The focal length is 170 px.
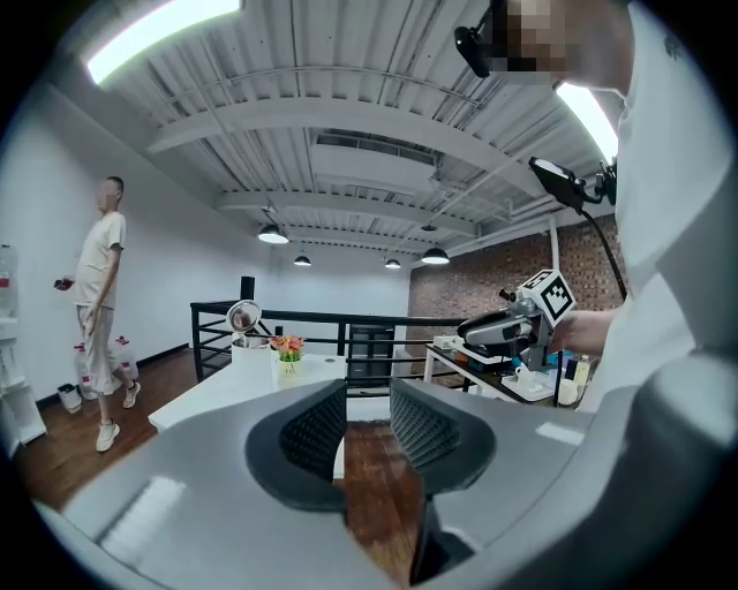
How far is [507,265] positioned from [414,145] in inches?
108.61

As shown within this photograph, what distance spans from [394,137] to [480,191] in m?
1.786

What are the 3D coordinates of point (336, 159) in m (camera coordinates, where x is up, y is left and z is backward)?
(1.535, 0.378, -1.668)

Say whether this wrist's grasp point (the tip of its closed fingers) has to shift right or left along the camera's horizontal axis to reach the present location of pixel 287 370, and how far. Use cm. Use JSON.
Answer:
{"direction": "left", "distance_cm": 38.1}

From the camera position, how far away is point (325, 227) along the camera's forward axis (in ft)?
15.411

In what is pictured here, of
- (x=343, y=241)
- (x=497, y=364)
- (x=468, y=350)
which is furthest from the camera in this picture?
(x=343, y=241)

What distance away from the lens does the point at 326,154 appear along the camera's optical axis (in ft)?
5.236

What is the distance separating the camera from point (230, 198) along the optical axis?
2.624m

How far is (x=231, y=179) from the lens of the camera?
2262 millimetres

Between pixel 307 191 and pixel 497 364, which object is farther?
pixel 307 191

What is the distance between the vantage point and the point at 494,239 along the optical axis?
124.10 inches

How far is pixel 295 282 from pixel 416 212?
13.161 feet

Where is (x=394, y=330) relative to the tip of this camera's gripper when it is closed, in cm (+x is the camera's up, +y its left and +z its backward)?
(-138.3, -101.0, -671.8)

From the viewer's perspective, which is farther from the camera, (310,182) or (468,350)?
(310,182)

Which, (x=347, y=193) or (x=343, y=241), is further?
(x=343, y=241)

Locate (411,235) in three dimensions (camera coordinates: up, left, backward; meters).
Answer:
(1.636, -1.155, -4.622)

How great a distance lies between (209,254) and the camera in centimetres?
263.6

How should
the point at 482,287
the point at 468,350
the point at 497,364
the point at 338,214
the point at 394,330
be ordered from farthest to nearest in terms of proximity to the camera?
the point at 394,330 → the point at 338,214 → the point at 482,287 → the point at 468,350 → the point at 497,364

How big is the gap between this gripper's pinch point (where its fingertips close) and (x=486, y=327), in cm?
22.1

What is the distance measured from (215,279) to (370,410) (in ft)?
12.333

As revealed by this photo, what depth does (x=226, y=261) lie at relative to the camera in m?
3.207

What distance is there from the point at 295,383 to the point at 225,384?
305mm

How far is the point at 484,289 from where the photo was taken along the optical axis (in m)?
3.388

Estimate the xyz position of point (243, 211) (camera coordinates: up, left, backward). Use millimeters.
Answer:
(2066, 3118, -3531)

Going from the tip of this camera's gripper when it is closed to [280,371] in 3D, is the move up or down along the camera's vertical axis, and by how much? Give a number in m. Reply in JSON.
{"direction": "down", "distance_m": 0.303}

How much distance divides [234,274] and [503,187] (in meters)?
5.691

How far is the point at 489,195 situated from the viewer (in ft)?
7.600
